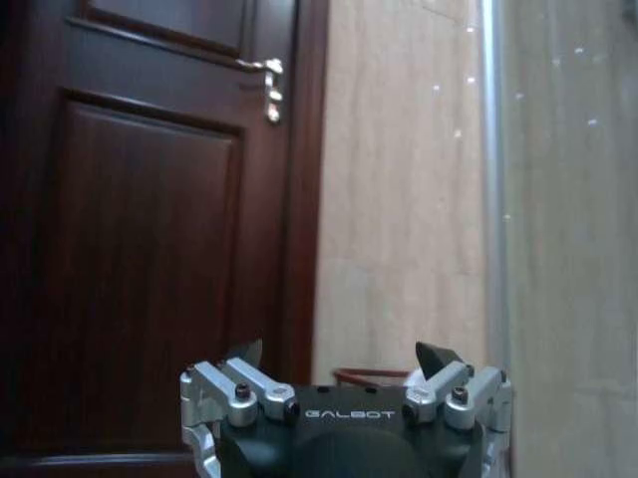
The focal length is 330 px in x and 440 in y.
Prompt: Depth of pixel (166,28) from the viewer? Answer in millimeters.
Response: ~845 mm

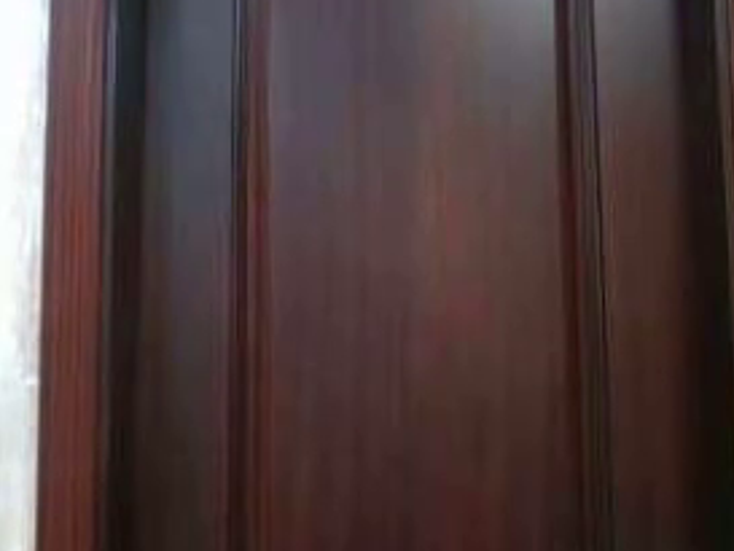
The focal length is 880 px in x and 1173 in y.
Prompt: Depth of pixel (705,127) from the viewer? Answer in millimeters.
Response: ~1043 mm

